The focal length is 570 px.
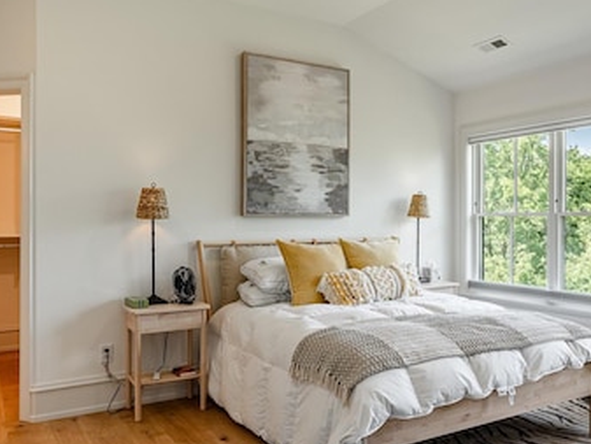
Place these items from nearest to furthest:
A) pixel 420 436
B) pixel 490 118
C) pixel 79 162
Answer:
1. pixel 420 436
2. pixel 79 162
3. pixel 490 118

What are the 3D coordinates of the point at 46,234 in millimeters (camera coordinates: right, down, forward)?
(-1485, 76, 3843)

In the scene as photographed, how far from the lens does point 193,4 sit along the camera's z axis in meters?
4.21

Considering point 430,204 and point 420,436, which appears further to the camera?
point 430,204

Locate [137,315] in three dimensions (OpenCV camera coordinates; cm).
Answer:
(-92, 56, 369)

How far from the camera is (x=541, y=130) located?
4.48 metres

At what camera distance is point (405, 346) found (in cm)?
258

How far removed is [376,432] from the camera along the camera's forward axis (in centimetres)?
239

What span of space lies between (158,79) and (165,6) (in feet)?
1.66

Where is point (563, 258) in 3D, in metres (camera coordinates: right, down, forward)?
(2.17, 0.30, 4.35)

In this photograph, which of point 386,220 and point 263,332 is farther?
point 386,220

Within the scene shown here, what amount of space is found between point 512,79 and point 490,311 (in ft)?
7.73

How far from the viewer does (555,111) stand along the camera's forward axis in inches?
167

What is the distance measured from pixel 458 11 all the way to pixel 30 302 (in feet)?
11.2

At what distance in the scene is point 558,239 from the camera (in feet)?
14.4

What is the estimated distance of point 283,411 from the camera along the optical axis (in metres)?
2.87

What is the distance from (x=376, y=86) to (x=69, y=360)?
3.08 metres

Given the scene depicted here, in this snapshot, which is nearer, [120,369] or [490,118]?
[120,369]

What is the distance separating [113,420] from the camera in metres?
3.80

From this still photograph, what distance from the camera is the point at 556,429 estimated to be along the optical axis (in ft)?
10.4

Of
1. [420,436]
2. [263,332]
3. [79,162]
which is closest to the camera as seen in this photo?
[420,436]

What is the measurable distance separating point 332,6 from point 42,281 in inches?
106

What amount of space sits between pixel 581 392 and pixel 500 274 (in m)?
2.10
